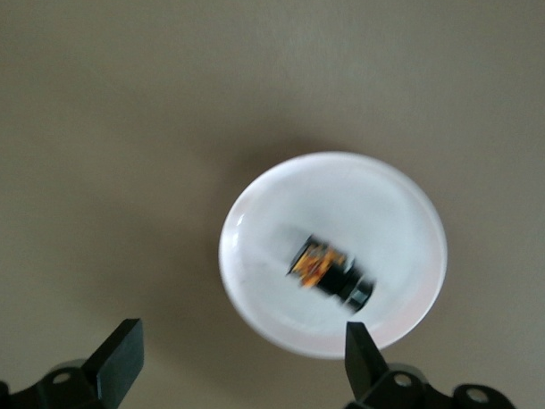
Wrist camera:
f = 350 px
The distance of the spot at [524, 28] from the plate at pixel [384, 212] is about 158 mm.
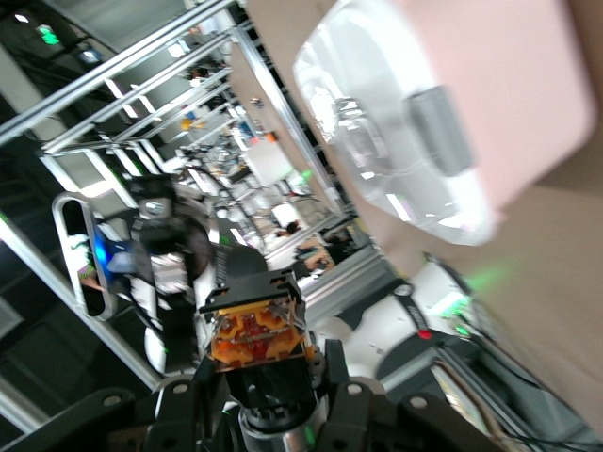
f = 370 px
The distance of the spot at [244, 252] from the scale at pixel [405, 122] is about 173 mm.
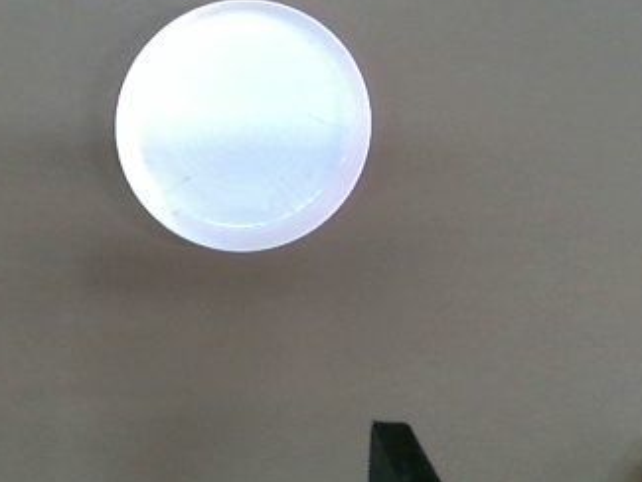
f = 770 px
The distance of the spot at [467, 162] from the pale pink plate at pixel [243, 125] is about 174 mm.
